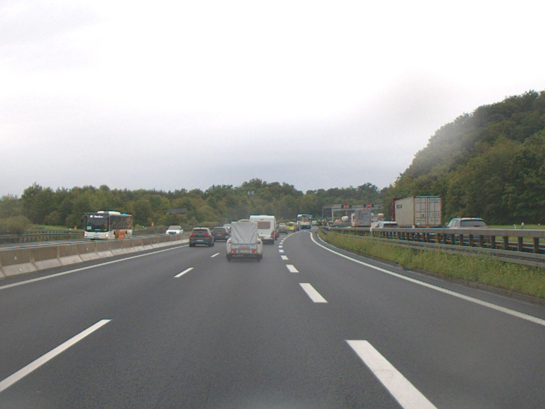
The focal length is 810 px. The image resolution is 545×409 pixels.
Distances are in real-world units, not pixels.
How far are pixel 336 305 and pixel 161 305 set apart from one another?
3.54 metres

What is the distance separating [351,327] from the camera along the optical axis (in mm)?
12724

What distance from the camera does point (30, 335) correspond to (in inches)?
453

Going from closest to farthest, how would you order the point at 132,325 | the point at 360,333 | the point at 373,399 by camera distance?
the point at 373,399
the point at 360,333
the point at 132,325

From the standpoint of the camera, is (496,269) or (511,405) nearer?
(511,405)

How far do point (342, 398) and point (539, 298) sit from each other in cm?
1205

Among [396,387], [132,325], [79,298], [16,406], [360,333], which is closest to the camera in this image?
[16,406]

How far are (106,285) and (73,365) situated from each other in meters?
13.0

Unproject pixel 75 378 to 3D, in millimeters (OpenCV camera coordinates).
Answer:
(-2041, 1715, 8318)

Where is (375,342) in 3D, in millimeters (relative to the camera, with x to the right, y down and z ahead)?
(1393, 1786, 10970)

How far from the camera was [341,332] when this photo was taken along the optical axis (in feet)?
40.2

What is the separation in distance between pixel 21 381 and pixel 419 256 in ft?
84.6

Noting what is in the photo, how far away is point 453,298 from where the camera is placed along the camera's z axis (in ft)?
60.0

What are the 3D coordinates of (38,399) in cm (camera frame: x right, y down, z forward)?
(-212, 167, 723)

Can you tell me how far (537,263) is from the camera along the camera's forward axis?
65.4ft

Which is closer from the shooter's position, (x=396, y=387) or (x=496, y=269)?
(x=396, y=387)

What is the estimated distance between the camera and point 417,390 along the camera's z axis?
25.6 ft

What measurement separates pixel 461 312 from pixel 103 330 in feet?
22.6

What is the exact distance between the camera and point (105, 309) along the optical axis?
15317mm

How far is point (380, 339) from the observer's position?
11.4 metres

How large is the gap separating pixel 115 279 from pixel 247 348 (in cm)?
1443

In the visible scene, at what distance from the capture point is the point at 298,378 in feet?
27.3

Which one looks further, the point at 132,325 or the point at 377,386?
the point at 132,325
